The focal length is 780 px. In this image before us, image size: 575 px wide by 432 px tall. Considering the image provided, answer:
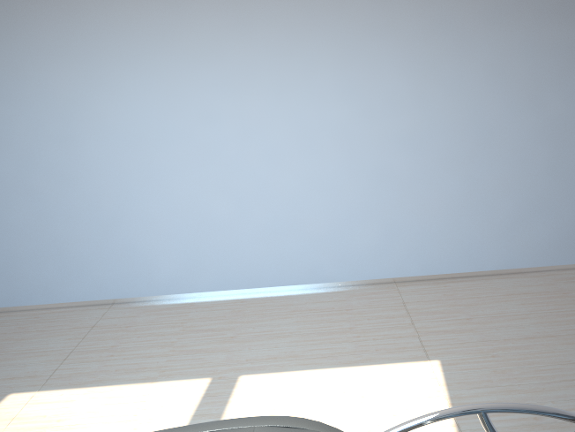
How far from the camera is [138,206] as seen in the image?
652 cm

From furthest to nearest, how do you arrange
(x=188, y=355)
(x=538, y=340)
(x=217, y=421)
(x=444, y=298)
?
(x=444, y=298) → (x=188, y=355) → (x=538, y=340) → (x=217, y=421)

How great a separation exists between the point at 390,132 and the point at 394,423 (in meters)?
3.04

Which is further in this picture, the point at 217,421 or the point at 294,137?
the point at 294,137

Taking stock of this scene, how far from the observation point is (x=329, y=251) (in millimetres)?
6546

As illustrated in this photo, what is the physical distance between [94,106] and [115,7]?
2.58ft

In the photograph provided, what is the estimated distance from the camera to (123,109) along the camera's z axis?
251 inches

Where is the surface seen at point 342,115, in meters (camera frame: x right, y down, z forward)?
(0.45, -0.81, 6.35)

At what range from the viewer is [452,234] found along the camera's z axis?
650 centimetres

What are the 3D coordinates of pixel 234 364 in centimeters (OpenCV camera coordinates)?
(-34, 94, 495)

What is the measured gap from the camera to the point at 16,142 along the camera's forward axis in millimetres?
6453

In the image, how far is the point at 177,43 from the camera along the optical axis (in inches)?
248

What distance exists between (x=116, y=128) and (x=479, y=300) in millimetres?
3174

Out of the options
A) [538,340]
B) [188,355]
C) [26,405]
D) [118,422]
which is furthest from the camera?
[188,355]

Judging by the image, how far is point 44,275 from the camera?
663cm

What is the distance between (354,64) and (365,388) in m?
2.91

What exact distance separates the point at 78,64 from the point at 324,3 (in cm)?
200

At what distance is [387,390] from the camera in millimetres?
4314

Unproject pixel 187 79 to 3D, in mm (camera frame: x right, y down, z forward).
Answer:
(-791, -1084, 6337)

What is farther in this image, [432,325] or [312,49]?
[312,49]

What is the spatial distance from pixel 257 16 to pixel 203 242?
6.13 feet

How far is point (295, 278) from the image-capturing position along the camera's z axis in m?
6.59
